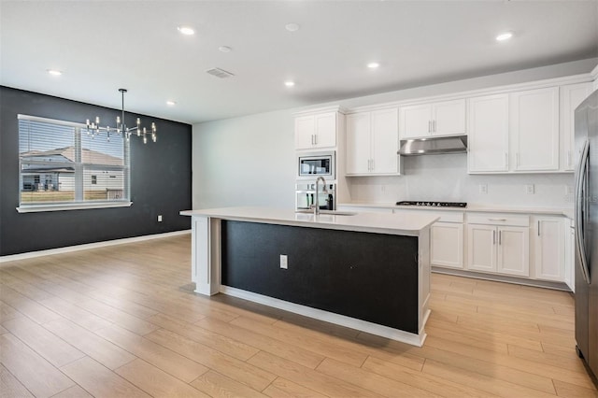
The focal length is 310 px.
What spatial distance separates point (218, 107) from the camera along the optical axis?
603 cm

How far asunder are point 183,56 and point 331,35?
1.74 m

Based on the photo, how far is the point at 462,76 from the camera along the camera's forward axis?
13.9 ft

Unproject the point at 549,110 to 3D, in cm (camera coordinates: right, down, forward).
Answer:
(294, -103, 361)

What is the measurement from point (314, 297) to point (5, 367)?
220 centimetres

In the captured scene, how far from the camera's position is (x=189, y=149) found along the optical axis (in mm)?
7672

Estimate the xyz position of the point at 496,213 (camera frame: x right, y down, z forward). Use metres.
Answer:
(2.38, 0.17, 3.71)

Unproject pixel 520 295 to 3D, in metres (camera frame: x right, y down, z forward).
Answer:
(2.40, 1.05, 3.34)

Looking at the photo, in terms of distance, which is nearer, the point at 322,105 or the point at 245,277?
the point at 245,277

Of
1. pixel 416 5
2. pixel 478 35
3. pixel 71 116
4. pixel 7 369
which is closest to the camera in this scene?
pixel 7 369

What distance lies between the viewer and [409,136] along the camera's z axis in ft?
14.7

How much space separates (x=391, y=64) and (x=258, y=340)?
3.46m

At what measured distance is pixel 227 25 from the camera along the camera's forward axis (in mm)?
2914

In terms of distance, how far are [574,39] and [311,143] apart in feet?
10.9

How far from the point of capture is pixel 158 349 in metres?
2.25

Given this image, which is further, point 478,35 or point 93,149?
point 93,149

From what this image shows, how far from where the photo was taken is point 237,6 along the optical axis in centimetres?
260

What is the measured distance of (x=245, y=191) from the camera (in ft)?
22.2

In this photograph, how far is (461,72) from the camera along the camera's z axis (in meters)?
4.09

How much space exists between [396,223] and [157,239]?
574cm

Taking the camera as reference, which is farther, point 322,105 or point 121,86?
point 322,105

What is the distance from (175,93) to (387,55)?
3.42m

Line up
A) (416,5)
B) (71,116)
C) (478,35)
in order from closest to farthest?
(416,5), (478,35), (71,116)
